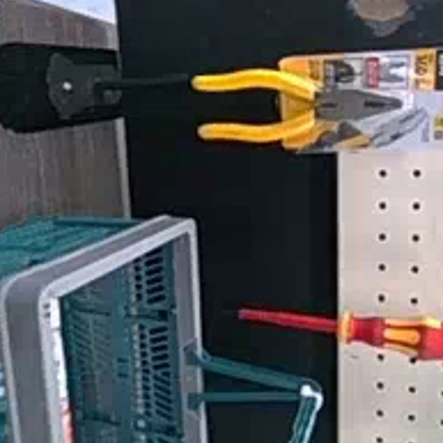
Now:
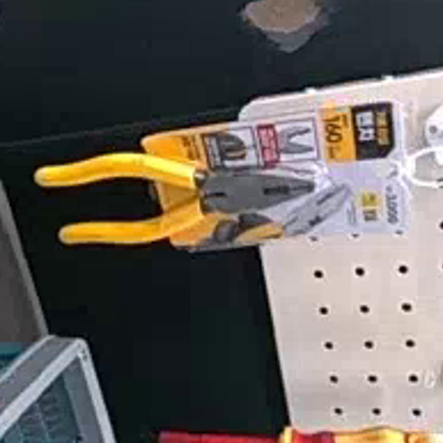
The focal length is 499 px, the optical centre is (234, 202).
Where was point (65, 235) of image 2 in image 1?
[204, 131]
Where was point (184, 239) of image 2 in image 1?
[293, 143]
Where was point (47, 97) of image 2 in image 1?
[178, 53]
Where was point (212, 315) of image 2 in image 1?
[280, 248]
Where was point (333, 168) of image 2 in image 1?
[417, 96]
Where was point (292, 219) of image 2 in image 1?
[378, 133]
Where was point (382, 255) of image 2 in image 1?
[436, 193]
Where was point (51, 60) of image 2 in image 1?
[189, 25]
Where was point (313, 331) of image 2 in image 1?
[372, 251]
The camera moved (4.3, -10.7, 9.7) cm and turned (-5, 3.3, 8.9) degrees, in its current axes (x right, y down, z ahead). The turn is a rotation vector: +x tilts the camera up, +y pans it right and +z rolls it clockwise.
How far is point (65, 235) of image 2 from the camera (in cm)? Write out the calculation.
Match in image 1: (204, 131)
Lens distortion: small
With the camera's turn undone = (204, 131) rotated by (5, -3.3, -8.9) degrees = (160, 93)
Parallax in y = 93 - 235 = -142 px
Pixels from centre = 93 - 202 = -109 px
Depth = (focal length × move down - pixels from centre × move ahead) / parallax = (499 × (-10.7) - (-109) × 9.7) / (-142) = (-5339.3 - (-1057.3)) / (-142) = -4282 / (-142) = 30.2 cm
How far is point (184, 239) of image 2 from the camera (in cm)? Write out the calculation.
Match in image 1: (293, 143)
Lens distortion: small
With the camera's turn undone = (293, 143) rotated by (5, -3.3, -8.9) degrees = (251, 92)
Parallax in y = 92 - 239 = -147 px
Pixels from centre = 92 - 202 = -110 px
Depth = (focal length × move down - pixels from centre × move ahead) / parallax = (499 × (-10.7) - (-110) × 9.7) / (-147) = (-5339.3 - (-1067)) / (-147) = -4272.3 / (-147) = 29.1 cm
